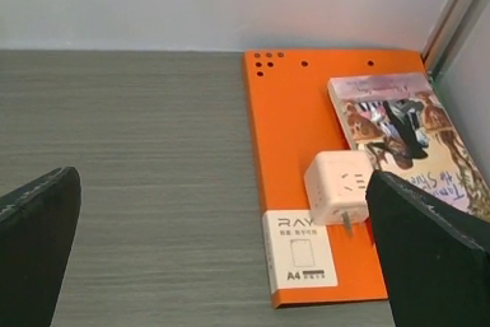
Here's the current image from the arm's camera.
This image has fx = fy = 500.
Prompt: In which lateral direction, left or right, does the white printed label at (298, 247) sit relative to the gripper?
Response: right

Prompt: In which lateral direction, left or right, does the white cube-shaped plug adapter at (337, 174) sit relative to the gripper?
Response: right

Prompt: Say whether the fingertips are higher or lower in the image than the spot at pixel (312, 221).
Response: Higher

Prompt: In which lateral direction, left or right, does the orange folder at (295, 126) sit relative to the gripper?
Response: right

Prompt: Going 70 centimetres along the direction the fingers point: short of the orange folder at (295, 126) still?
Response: No

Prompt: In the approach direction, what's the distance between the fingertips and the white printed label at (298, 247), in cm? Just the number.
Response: 13.7

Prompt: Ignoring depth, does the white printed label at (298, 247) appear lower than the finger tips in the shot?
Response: Yes

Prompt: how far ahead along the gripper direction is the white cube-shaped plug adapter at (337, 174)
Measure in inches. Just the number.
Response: 7.3

